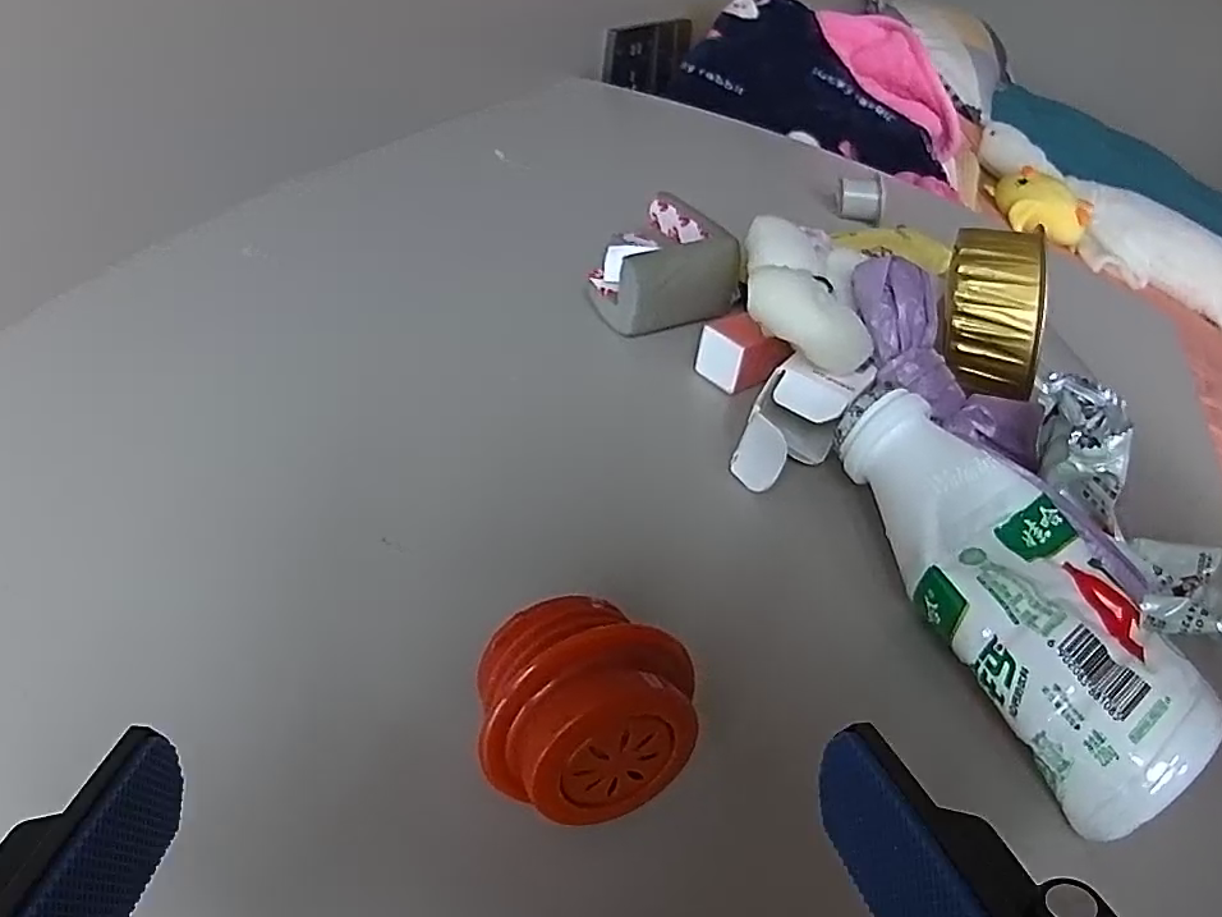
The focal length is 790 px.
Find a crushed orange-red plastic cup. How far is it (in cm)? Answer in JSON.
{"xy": [589, 727], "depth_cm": 13.4}
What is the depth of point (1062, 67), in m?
1.917
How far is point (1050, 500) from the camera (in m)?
0.191
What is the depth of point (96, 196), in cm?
27.7
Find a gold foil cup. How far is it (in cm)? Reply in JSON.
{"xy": [995, 311], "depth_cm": 23.0}
